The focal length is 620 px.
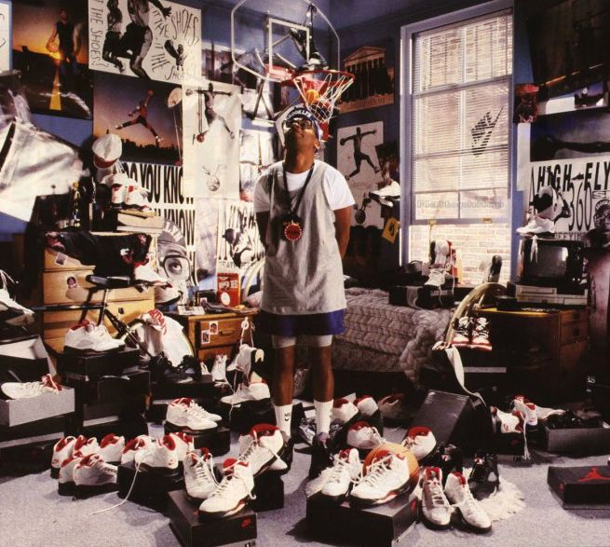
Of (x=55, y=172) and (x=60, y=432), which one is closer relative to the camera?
(x=60, y=432)

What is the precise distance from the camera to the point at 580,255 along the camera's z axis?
4.32 meters

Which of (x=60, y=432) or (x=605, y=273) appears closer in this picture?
(x=60, y=432)

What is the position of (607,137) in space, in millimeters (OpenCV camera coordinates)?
(2196, -987, 4504)

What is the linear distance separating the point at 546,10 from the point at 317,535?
428 centimetres

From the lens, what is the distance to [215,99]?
215 inches

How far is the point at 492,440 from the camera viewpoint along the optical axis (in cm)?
325

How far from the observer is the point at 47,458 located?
309 cm

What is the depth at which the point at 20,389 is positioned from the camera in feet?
10.2

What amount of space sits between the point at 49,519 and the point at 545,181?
4.12 m

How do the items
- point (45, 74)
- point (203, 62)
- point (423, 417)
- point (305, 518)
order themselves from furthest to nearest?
point (203, 62), point (45, 74), point (423, 417), point (305, 518)

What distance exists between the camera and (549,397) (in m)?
4.06

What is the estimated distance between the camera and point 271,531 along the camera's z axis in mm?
2426

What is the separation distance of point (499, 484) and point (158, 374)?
83.8 inches

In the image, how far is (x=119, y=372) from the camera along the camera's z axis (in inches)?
137

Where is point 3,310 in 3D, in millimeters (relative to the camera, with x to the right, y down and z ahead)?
(-1634, 202, 3361)

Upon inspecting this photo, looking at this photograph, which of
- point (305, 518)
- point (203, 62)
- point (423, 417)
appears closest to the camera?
point (305, 518)

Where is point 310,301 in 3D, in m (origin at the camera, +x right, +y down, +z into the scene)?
(0.03, 0.13, 2.89)

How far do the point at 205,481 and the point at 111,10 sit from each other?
12.7 ft

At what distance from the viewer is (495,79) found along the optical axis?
527 centimetres

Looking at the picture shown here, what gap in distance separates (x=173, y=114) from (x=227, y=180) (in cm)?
76

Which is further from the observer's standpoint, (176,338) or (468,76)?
(468,76)

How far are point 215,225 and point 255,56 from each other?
5.49ft
